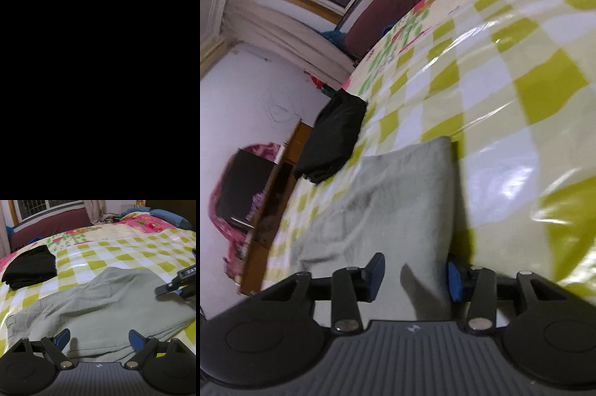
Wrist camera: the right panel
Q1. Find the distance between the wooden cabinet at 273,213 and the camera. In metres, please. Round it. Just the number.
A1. 1.49

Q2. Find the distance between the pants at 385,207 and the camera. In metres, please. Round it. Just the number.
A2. 0.18

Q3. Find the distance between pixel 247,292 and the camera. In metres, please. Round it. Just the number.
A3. 1.20

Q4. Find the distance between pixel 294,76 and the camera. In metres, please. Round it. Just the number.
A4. 2.25

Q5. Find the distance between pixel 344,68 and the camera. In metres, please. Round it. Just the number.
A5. 2.10

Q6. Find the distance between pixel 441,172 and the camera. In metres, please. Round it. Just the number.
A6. 0.16

